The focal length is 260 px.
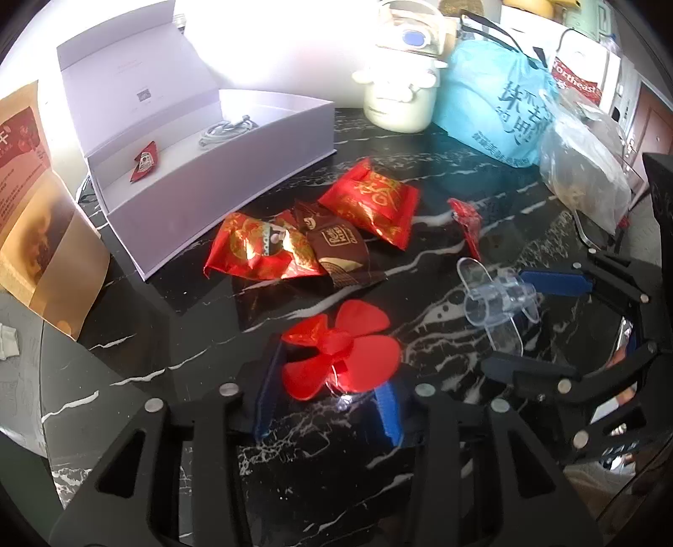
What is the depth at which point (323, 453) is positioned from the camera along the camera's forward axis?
9.6 cm

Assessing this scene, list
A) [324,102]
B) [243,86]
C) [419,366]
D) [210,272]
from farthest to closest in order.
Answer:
[243,86], [324,102], [210,272], [419,366]

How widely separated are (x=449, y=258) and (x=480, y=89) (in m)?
0.244

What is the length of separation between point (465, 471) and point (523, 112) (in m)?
0.357

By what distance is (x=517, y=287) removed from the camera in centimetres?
12.9

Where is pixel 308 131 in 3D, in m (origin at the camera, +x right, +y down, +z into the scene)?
(-0.017, -0.127, 0.211)

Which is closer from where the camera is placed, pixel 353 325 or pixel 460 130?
pixel 353 325

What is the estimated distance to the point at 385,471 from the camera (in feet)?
0.292

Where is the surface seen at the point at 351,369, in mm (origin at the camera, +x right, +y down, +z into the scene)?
(9, 38, 94)

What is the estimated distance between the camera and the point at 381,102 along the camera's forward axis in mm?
265

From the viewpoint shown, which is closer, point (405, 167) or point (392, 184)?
point (392, 184)

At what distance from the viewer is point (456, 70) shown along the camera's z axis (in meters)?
0.232

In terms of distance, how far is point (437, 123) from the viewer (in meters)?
0.325

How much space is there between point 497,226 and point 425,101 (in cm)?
18.6

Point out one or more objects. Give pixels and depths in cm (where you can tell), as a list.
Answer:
- white cable [227,128]
- red propeller [341,357]: 9.8 cm
- small red packet [145,162]: 24.5 cm
- open white box [236,168]: 17.3 cm

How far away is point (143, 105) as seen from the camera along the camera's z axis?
0.228 meters

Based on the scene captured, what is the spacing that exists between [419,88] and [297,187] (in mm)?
198

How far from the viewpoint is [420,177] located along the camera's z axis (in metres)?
0.233
